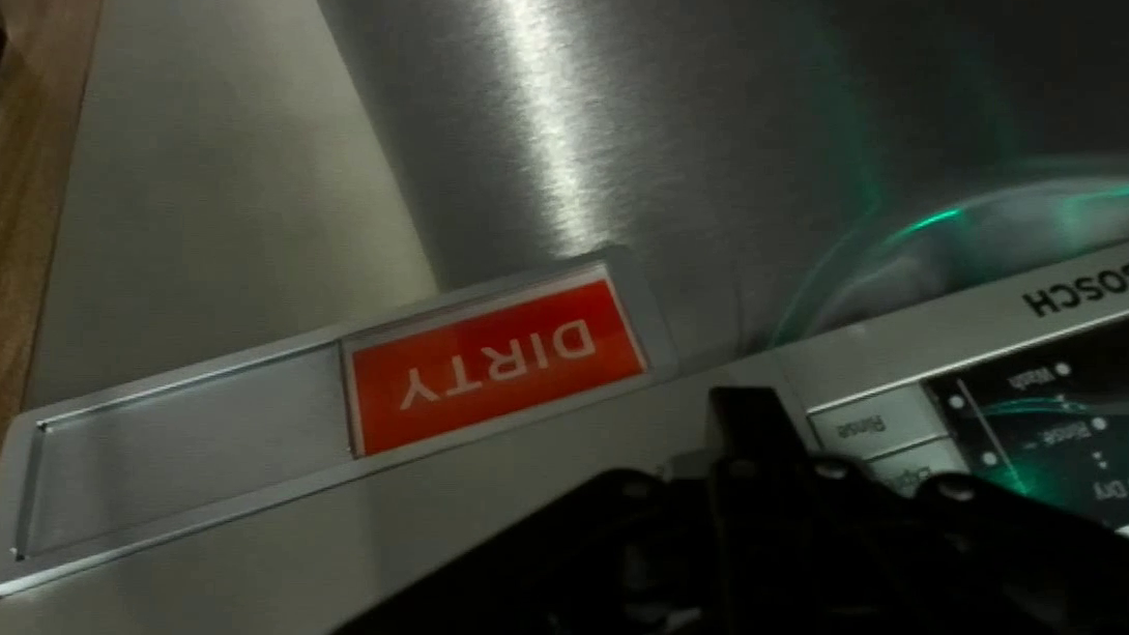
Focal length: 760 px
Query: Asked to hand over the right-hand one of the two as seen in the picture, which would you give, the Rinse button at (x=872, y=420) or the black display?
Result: The black display.
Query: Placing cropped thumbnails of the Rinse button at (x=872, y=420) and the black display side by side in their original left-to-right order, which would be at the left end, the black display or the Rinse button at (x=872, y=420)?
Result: The Rinse button.
